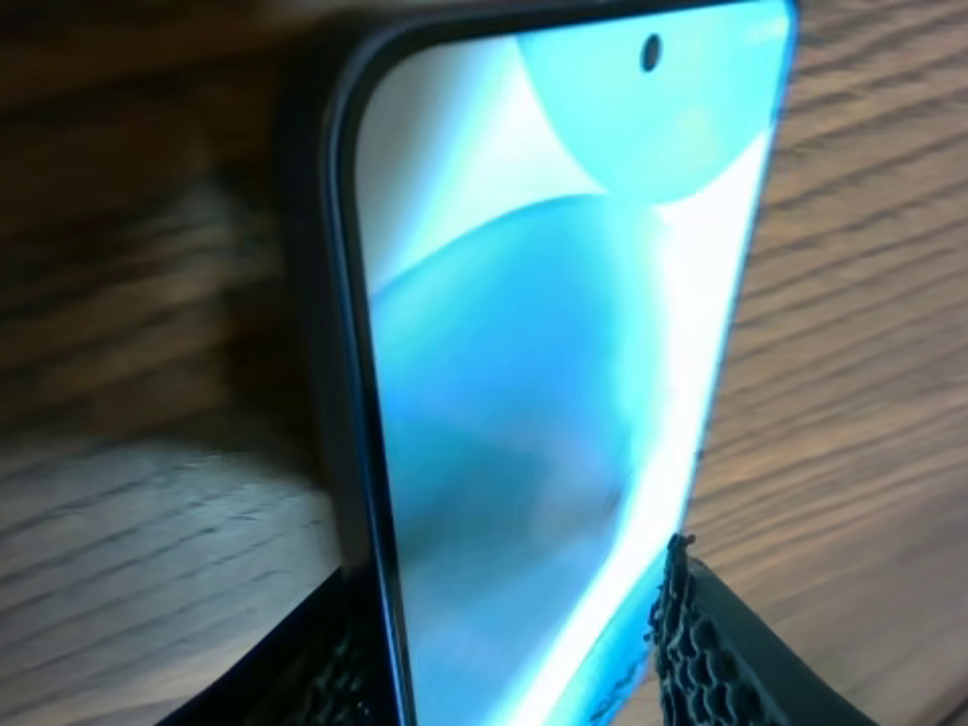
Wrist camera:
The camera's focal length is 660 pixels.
Question: how far left right up down to get on the phone near (523, 154)
A: right 0.1 inches, up 2.4 inches
B: right 0.1 inches, down 2.4 inches
Answer: A

